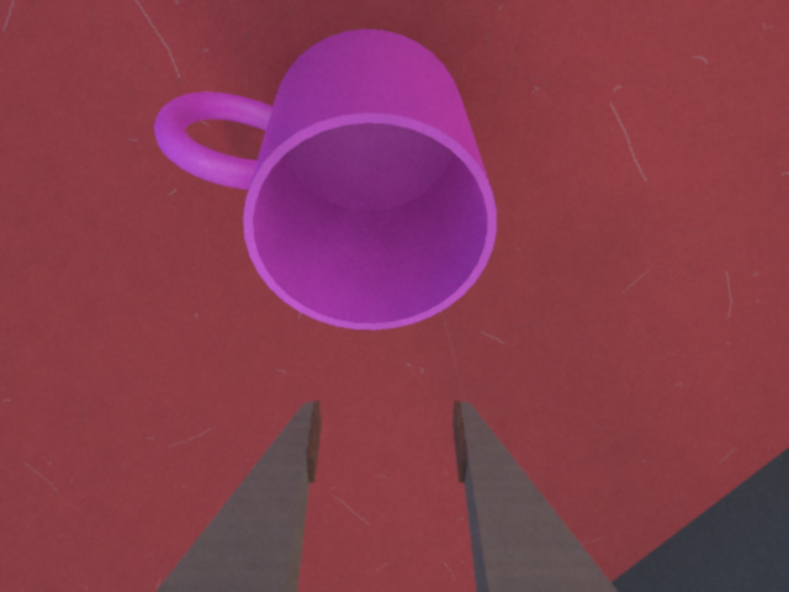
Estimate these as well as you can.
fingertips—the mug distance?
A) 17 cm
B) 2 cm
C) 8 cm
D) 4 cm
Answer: A
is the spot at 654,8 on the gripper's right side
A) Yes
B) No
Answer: A
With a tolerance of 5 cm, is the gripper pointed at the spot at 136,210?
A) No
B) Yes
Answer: A
